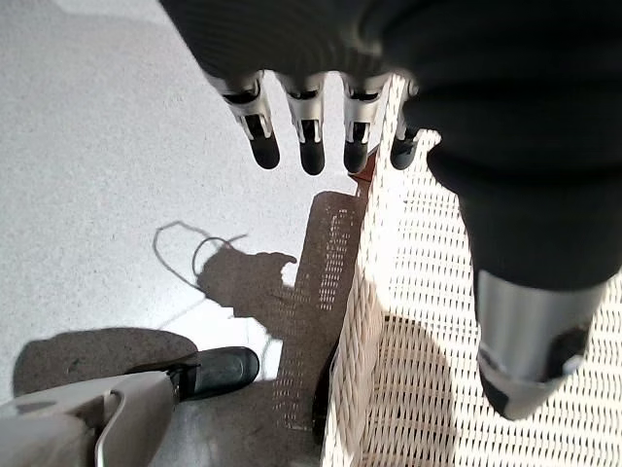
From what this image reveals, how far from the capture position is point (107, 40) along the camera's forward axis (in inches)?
20.98

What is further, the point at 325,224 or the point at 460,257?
the point at 325,224

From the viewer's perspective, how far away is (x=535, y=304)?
0.07 m

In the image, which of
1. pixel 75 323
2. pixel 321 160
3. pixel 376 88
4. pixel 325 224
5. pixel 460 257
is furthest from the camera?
pixel 325 224

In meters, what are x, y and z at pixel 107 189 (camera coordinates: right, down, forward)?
(-0.330, -0.097, 0.481)

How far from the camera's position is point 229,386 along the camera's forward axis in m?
0.46

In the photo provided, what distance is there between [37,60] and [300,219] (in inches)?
19.99

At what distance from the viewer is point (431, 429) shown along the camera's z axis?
0.725ft

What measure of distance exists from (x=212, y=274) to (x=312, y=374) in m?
0.24

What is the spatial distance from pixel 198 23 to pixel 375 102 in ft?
0.31

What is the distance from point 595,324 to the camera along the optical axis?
24.0 centimetres

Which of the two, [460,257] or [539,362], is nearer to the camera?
[539,362]

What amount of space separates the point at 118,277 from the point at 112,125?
0.830 feet

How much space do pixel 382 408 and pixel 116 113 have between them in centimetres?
58.9

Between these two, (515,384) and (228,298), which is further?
(228,298)

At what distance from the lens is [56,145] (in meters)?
0.48

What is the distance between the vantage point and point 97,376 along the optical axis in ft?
1.42

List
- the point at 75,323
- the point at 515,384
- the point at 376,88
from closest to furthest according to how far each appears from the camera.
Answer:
the point at 515,384 → the point at 376,88 → the point at 75,323

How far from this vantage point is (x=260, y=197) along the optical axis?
547 mm

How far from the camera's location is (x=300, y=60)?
7.3cm

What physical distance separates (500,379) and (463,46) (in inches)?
3.42

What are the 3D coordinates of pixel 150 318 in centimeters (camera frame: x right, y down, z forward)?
(-25.4, 10.4, 46.6)

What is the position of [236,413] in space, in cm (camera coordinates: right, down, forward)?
(-12.5, 25.5, 47.6)
